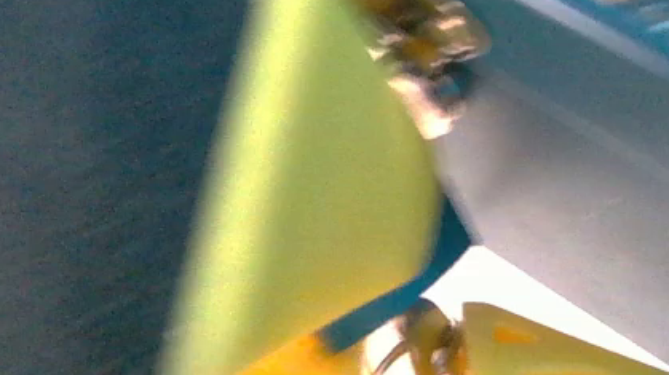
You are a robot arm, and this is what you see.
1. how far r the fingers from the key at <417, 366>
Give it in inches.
The gap is 0.2in.
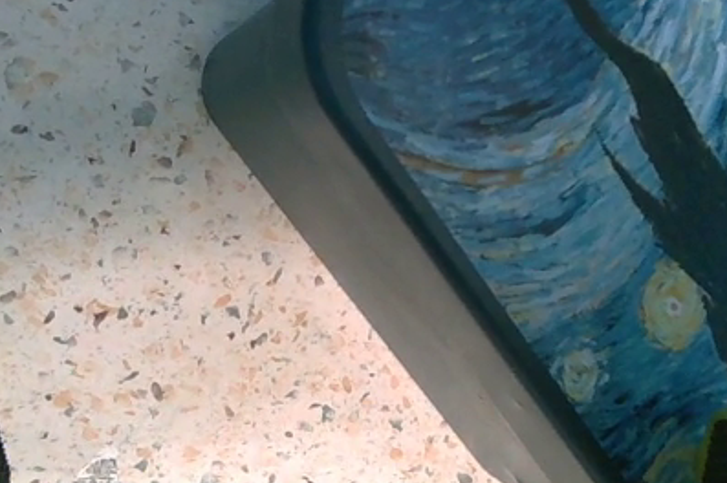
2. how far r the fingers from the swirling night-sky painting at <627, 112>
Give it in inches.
The gap is 2.2in.
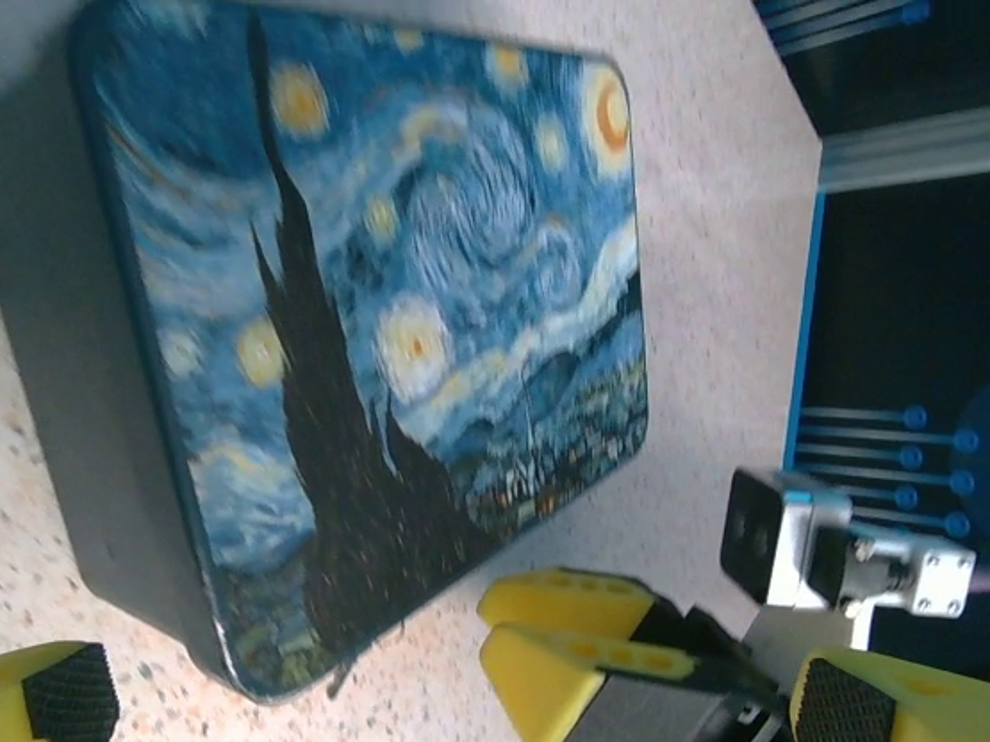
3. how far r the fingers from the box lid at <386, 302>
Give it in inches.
The gap is 3.3in.
